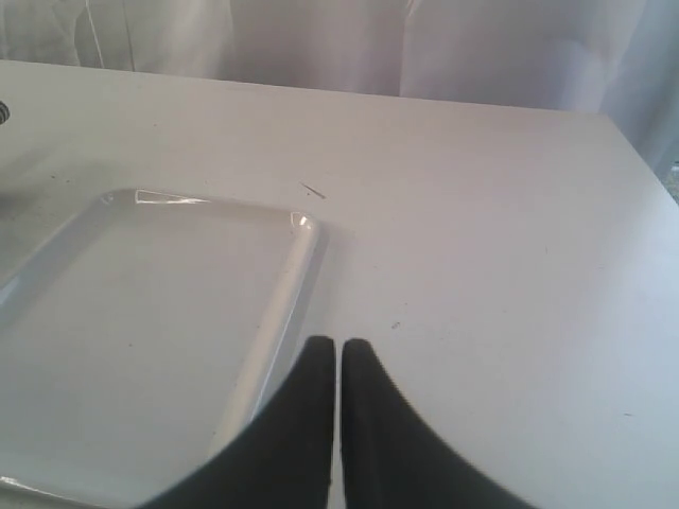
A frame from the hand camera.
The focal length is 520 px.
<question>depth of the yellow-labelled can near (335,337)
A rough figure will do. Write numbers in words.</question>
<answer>No yellow-labelled can in this image</answer>
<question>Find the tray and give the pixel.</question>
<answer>(299,266)</answer>
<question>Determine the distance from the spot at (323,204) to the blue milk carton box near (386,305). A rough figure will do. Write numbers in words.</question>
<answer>Not found</answer>
